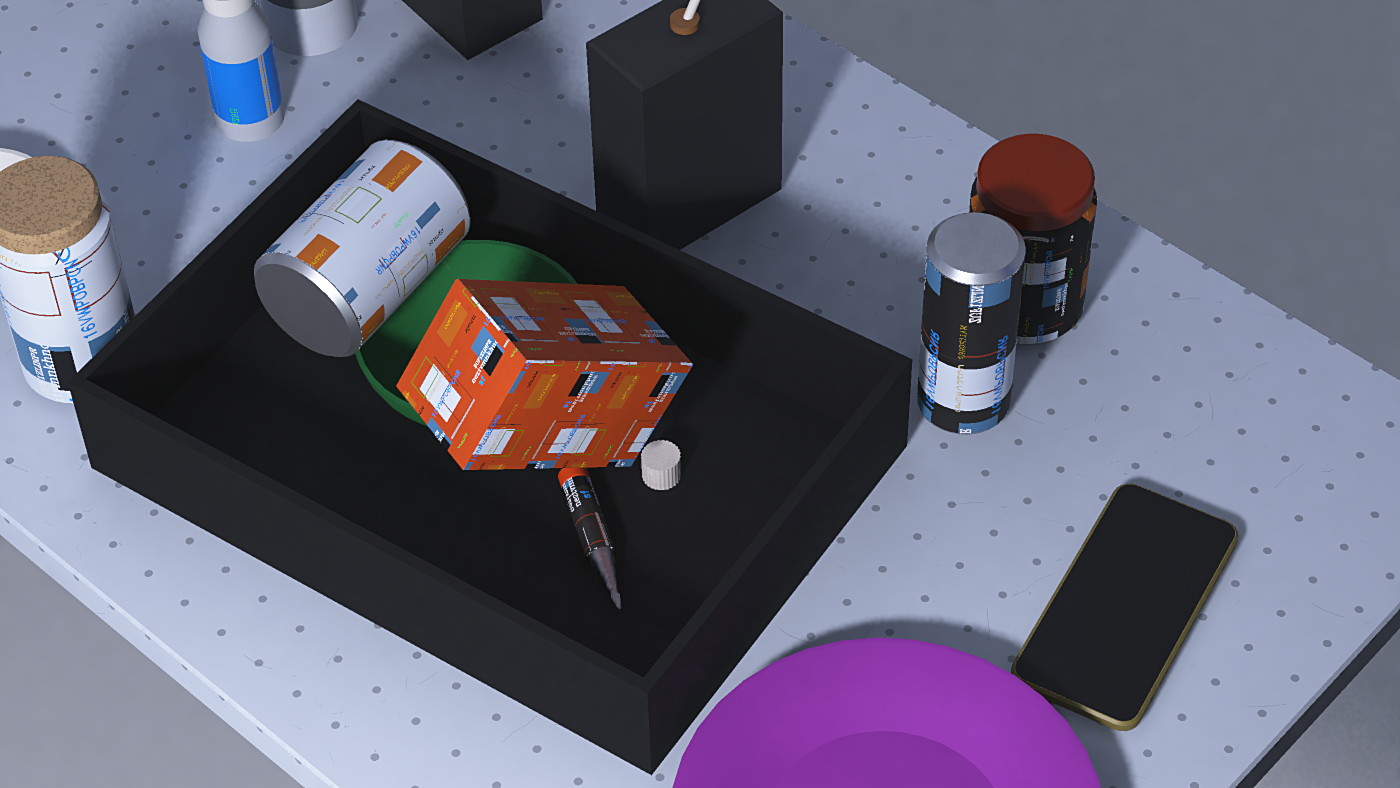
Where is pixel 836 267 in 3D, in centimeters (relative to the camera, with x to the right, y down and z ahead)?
(8.1, -7.5, 174.9)

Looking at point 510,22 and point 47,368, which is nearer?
point 47,368

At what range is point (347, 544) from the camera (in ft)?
5.057

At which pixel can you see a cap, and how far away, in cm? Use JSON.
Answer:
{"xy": [661, 464], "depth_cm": 162.8}

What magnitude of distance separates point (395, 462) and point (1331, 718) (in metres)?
1.244

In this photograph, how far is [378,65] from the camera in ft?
6.125

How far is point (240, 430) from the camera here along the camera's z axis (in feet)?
5.482

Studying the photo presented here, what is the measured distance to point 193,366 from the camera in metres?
1.694

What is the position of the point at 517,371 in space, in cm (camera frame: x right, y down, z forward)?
(-9.2, -1.1, 148.0)

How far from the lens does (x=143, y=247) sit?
1.768m

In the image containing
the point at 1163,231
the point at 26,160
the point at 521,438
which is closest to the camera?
the point at 521,438

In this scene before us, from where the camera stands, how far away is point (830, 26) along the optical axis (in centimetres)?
321.6

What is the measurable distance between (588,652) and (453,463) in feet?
0.695

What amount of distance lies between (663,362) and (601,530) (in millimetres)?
110

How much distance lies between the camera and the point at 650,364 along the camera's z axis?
60.75 inches

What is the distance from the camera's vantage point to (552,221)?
1.698m

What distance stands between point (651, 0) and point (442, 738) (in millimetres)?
576

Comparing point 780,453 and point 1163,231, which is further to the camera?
point 1163,231
